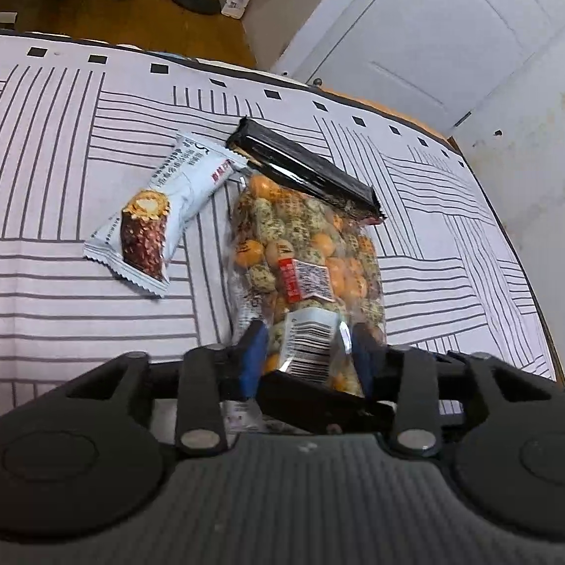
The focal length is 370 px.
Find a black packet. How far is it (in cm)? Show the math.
Position in the image: (302, 169)
Edges: (232, 133), (384, 215)
Span in the image = sqrt((384 - 232)^2 + (215 - 133)^2) = 173 px
Real span ≈ 12.6 cm
Depth = focal length * real span / span in the image = 370 * 12.6 / 173 = 26.9 cm
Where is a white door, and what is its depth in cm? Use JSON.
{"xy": [450, 26], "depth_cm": 110.1}
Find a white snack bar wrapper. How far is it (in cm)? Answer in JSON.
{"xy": [159, 219], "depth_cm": 16.2}
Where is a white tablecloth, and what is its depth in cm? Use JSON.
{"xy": [30, 238], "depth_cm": 14.7}
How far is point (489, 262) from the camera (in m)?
0.38
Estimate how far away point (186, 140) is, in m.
0.21
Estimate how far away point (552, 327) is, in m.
1.27
